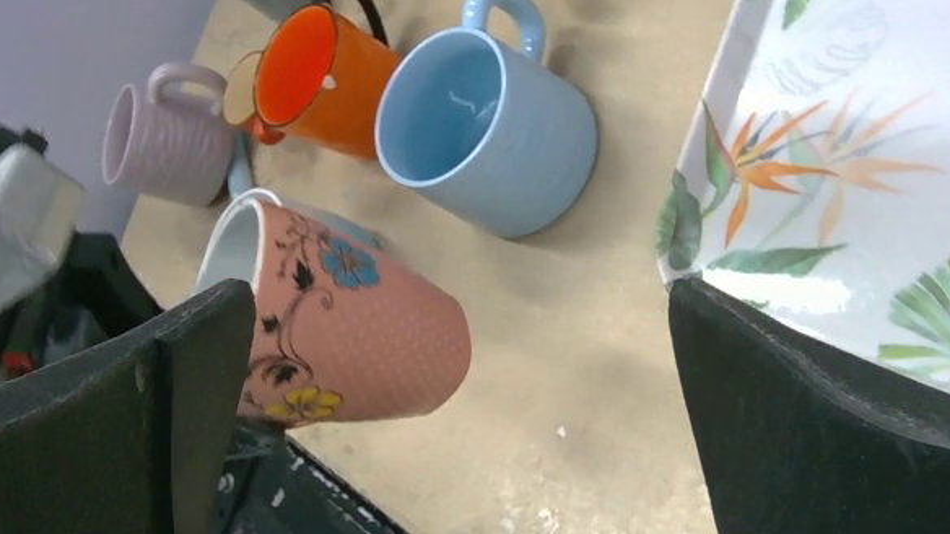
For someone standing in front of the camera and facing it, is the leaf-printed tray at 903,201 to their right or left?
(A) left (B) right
(A) left

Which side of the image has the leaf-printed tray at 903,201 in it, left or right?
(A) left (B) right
(B) right

